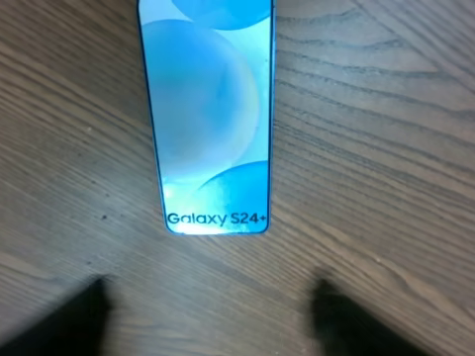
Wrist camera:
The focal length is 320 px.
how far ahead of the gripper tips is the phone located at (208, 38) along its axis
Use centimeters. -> 12.1
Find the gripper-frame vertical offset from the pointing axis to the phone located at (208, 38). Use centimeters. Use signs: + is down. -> -6.4
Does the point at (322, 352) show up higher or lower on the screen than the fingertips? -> lower
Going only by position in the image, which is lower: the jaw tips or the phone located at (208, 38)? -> the jaw tips
